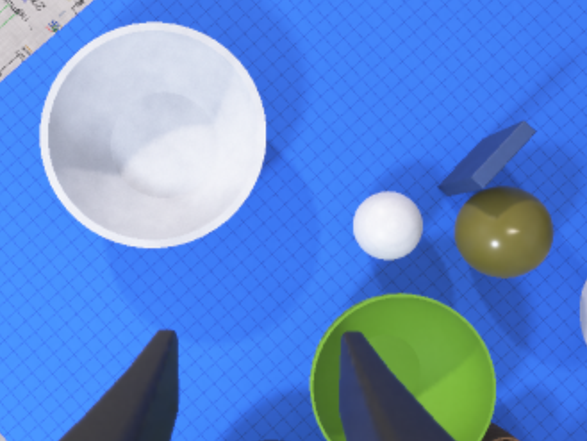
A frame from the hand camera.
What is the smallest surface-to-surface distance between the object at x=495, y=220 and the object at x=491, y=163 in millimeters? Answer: 6
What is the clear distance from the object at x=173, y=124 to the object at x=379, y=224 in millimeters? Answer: 68
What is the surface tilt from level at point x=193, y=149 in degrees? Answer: 0
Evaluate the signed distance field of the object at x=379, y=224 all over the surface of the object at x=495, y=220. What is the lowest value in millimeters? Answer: 20
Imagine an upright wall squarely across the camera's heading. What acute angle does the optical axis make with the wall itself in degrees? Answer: 4
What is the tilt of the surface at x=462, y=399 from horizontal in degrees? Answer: 58
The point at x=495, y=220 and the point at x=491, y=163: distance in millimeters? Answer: 35
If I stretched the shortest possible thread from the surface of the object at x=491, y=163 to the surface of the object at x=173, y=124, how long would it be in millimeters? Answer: 116
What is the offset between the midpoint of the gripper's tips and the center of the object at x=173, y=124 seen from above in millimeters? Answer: 106
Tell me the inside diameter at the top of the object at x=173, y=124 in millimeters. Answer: 125
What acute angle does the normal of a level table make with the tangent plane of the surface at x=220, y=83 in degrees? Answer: 35
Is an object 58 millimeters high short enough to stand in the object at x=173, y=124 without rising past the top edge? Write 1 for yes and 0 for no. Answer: 0
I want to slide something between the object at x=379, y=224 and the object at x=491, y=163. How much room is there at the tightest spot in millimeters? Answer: 24
